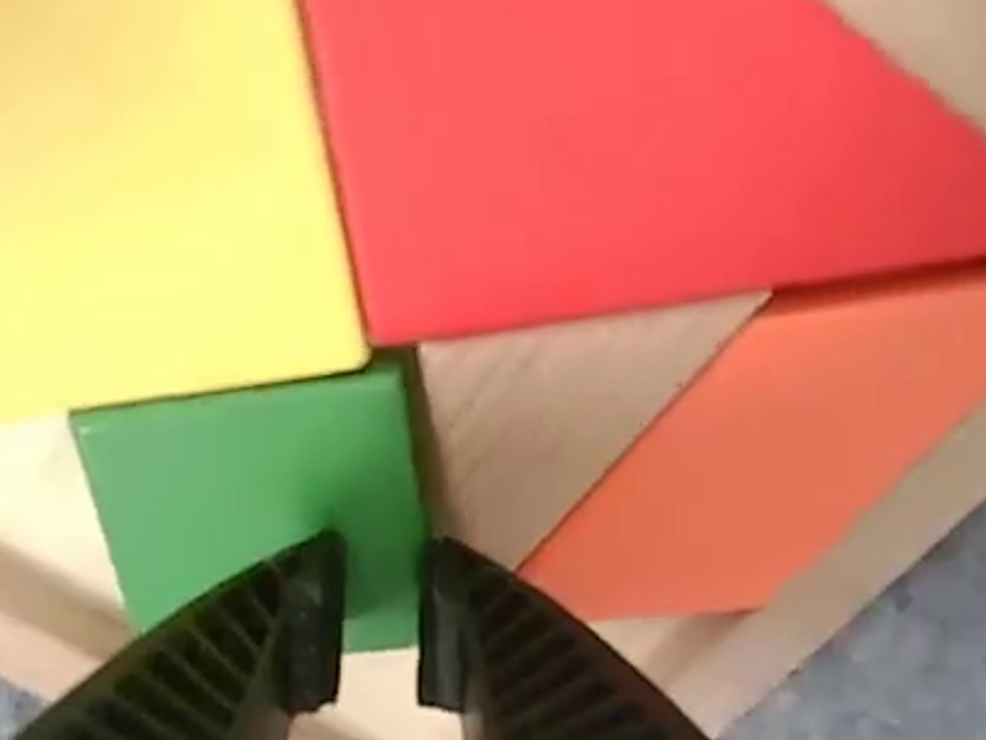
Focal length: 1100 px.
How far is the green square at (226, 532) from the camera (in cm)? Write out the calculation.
Actual span ≈ 3.5 cm
Edge pixels: (110, 554), (421, 497)
Span in pixels = √((421 − 110)² + (554 − 497)²) = 316 px
Distance from the camera = focal length × actual span / span in pixels = 1100 × 3.5 / 316 = 12.2 cm
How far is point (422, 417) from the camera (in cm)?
11.3
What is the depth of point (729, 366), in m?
0.108
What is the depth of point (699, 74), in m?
0.095
